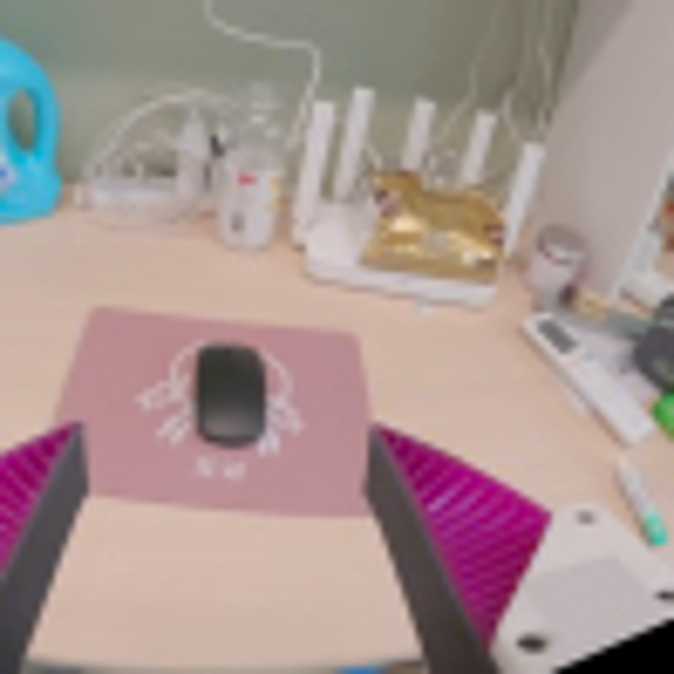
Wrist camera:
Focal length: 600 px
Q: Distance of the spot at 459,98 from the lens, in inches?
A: 29.2 inches
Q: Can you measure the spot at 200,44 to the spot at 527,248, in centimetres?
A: 51.3 centimetres
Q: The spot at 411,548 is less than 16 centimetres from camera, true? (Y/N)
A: Y
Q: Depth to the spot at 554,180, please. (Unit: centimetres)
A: 78.4 centimetres
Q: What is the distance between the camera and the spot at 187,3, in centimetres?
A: 59.1 centimetres
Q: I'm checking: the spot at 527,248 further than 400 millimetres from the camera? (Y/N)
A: Y
